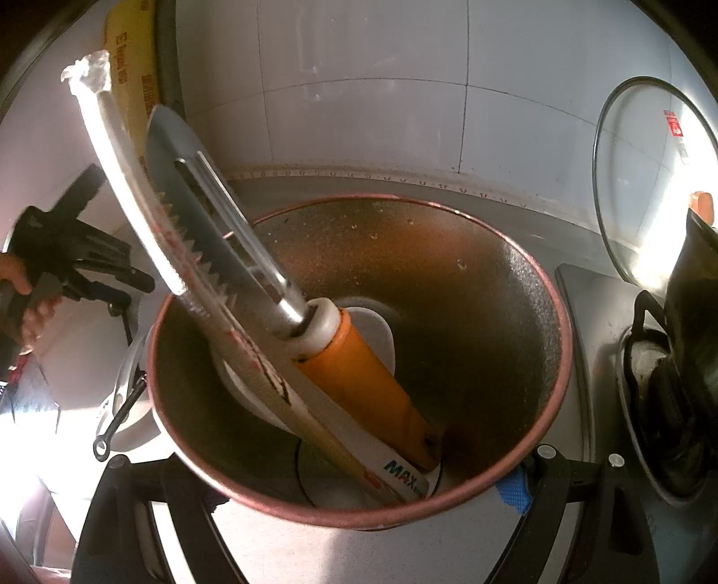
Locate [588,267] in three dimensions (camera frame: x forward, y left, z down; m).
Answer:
(0.269, -0.285, -0.062)

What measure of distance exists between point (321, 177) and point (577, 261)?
0.37 metres

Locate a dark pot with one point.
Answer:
(687, 360)

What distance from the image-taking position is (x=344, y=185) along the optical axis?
1.178ft

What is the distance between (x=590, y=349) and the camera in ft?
0.62

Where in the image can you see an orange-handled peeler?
(368, 382)

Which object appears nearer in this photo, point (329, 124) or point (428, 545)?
point (428, 545)

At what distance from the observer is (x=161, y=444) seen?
15.8 centimetres

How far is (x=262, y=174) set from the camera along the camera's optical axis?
417 millimetres

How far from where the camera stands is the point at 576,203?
26.7 cm

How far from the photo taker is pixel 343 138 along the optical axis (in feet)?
1.07

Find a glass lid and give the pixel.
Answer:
[651, 180]

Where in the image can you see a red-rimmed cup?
[552,395]

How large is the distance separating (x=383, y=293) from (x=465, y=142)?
26.8 cm

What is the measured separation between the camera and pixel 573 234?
27.8cm

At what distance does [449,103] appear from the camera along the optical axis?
244 mm

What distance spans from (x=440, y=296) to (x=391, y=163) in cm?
28.1

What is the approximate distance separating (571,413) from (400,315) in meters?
0.16

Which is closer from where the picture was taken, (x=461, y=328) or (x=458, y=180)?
(x=461, y=328)

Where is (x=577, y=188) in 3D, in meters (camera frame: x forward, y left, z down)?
(0.253, -0.274, -0.165)

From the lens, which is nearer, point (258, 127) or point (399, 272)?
point (399, 272)

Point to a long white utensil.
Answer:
(117, 144)
